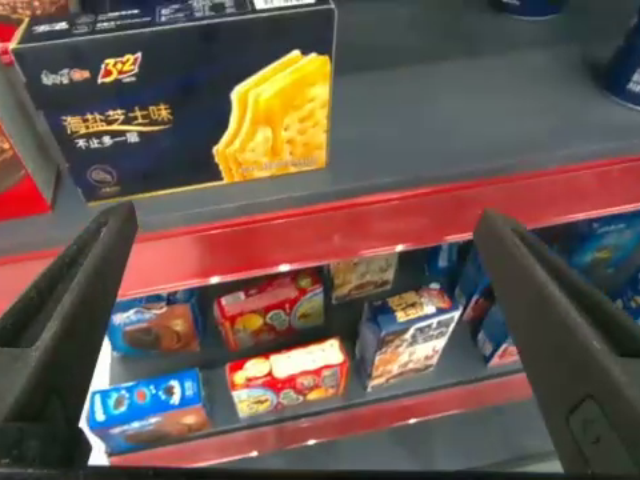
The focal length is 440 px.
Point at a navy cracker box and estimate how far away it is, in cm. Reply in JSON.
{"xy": [178, 87], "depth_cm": 22.6}
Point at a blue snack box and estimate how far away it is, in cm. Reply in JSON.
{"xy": [144, 412], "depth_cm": 49.7}
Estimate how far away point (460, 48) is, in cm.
39.2
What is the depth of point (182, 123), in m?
0.24
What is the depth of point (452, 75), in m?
0.36
